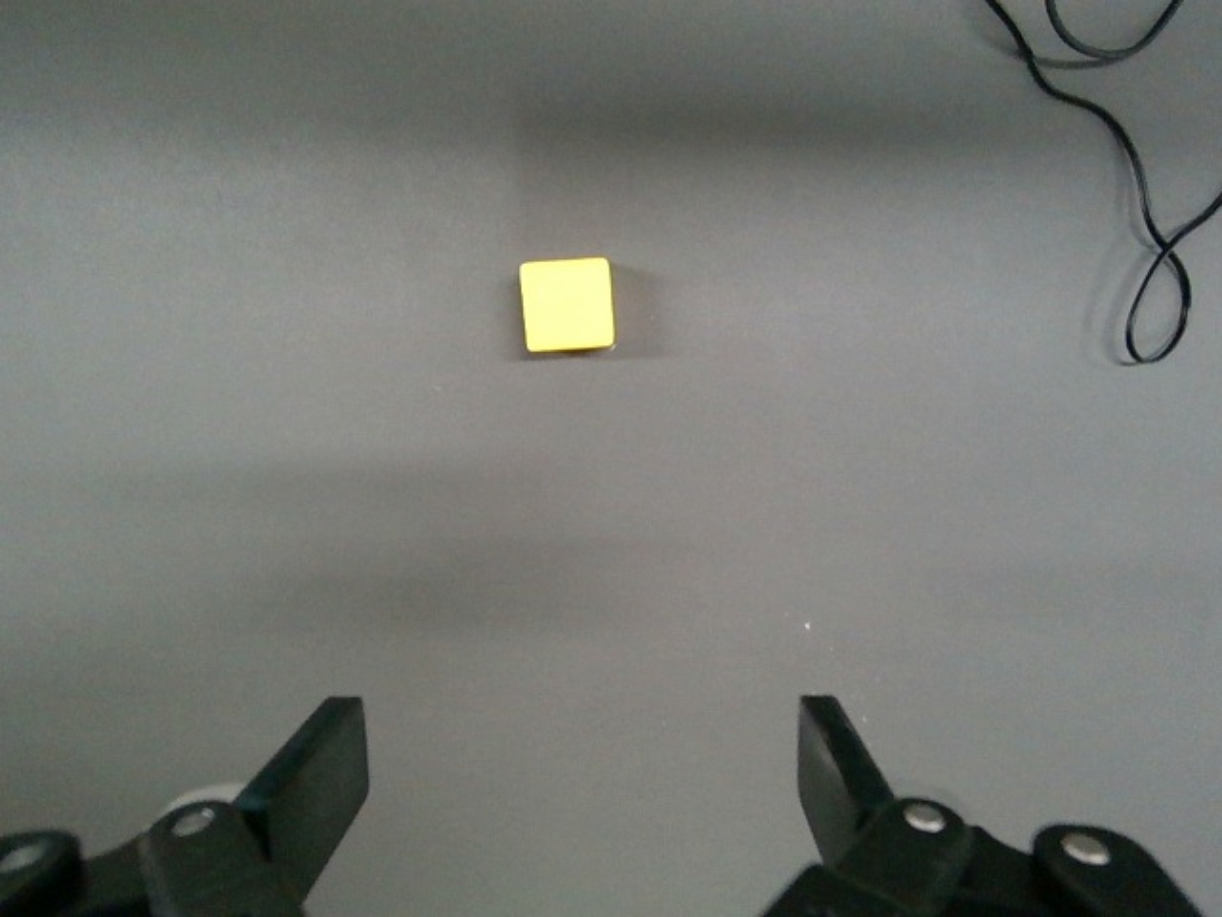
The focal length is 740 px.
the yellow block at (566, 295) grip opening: 2.0 inches.
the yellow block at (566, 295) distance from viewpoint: 16.4 inches.
